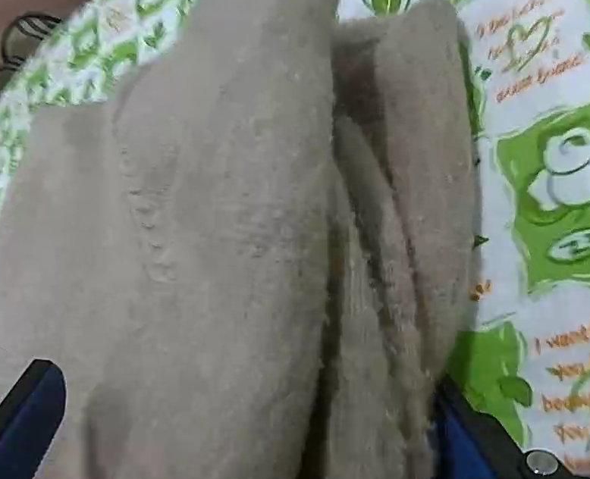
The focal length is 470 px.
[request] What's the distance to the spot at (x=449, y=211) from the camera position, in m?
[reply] I'd say 0.104 metres.
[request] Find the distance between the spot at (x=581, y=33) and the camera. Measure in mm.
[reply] I'd estimate 98 millimetres.
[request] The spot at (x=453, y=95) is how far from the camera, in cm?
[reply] It's 11.0 centimetres away.
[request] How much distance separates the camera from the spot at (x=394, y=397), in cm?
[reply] About 9.0 centimetres from the camera.
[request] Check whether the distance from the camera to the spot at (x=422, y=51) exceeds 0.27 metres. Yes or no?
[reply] no
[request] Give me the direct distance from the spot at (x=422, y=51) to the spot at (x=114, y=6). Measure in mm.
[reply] 275 millimetres
